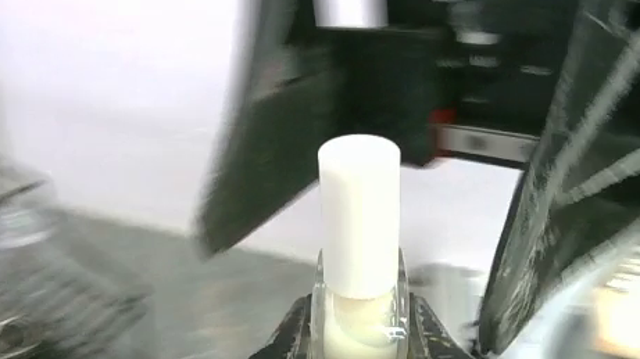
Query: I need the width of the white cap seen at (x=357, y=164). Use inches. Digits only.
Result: 0.6
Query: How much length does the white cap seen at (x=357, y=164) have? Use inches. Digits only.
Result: 1.3
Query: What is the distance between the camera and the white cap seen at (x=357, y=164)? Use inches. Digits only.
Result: 3.8
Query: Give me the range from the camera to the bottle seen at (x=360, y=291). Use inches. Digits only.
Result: 4.4
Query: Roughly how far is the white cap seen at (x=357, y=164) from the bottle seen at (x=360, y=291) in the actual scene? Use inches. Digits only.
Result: 1.1
